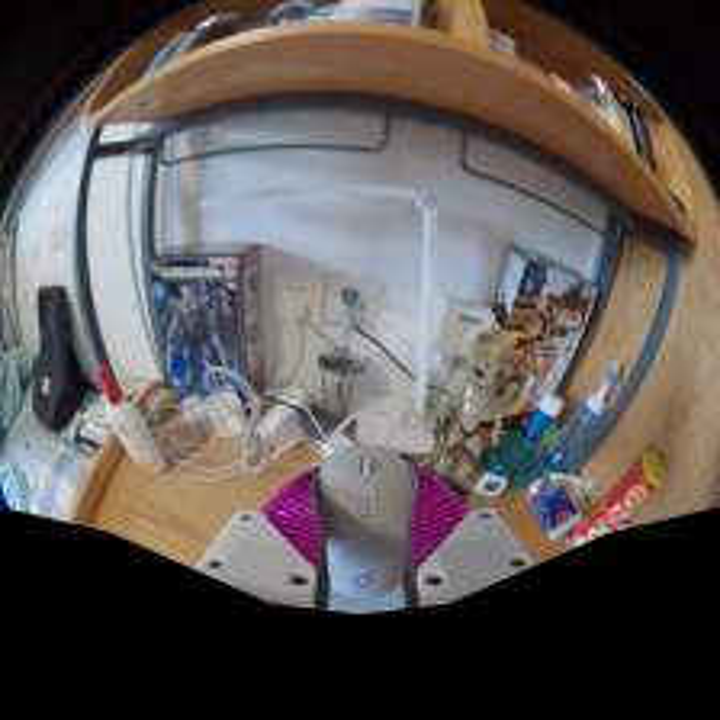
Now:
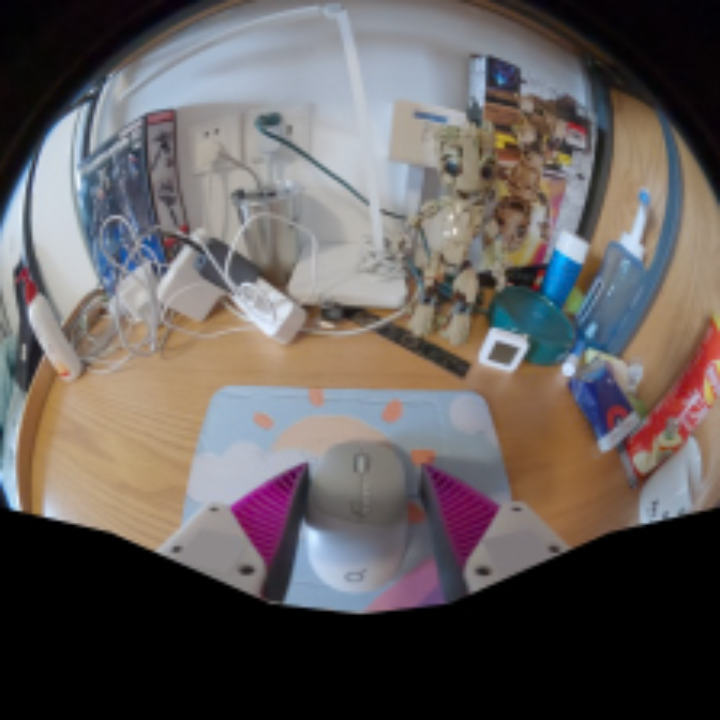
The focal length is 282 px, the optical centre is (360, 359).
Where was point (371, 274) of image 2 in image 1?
[411, 430]
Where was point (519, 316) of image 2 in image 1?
[504, 459]
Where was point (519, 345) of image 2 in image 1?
[501, 482]
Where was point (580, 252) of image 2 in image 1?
[554, 409]
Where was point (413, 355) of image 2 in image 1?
hidden
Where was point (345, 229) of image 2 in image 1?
[391, 385]
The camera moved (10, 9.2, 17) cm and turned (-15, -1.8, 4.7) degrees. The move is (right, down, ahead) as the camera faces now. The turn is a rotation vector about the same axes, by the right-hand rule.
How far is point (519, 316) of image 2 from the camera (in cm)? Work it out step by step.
In image 1: (504, 459)
Lens distortion: too large to triangulate
Estimated depth ≈ 31.8 cm
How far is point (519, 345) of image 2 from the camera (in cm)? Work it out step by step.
In image 1: (501, 482)
Lens distortion: too large to triangulate
Estimated depth ≈ 25.3 cm
